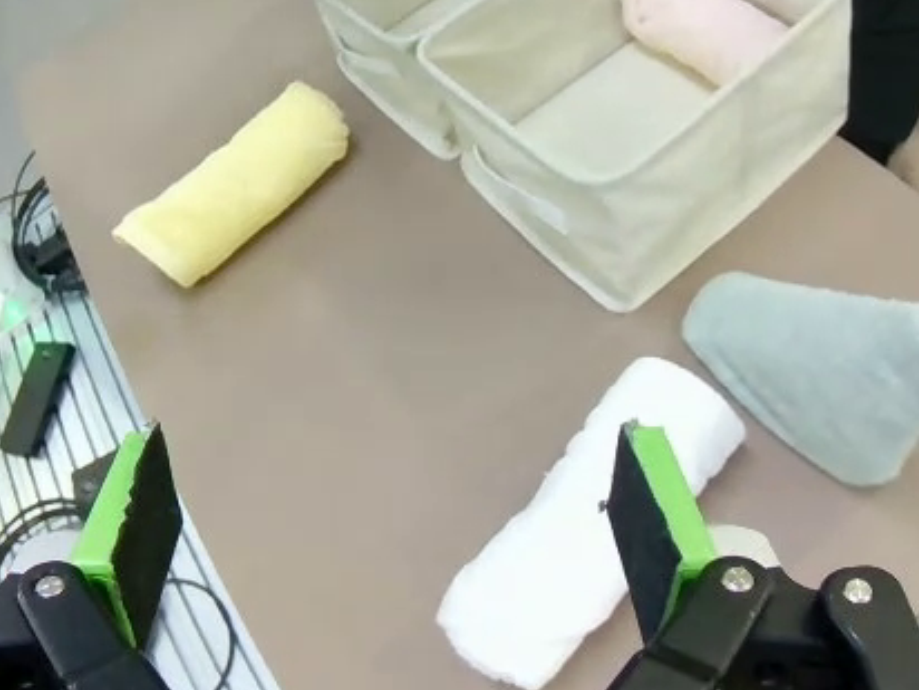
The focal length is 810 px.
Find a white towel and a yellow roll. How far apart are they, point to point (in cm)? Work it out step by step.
White towel: at (545, 581), depth ≈ 41.7 cm
Yellow roll: at (188, 231), depth ≈ 69.7 cm
Gap across the image ≈ 32.4 cm
Depth gap = 69.7 - 41.7 = 28.0 cm
Straight-line distance = sqrt(gap across the image^2 + depth gap^2) = sqrt(32.4^2 + 28.0^2) = 42.8 cm
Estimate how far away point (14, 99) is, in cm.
286.3
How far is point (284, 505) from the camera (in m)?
0.579
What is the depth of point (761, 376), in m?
0.457
